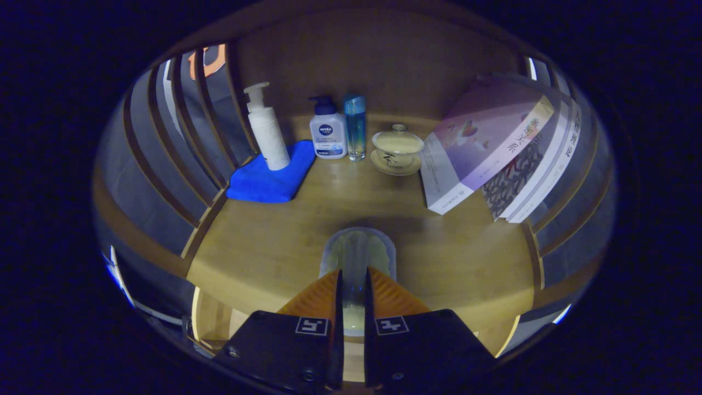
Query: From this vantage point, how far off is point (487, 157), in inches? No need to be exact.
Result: Roughly 5 inches from the viewpoint.
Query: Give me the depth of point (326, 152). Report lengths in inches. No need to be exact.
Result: 12 inches.
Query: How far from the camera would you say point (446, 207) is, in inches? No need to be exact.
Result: It's 8 inches away.
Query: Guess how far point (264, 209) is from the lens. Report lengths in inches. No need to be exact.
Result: The depth is 9 inches.
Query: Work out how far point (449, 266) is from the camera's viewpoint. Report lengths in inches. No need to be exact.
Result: That's 7 inches.
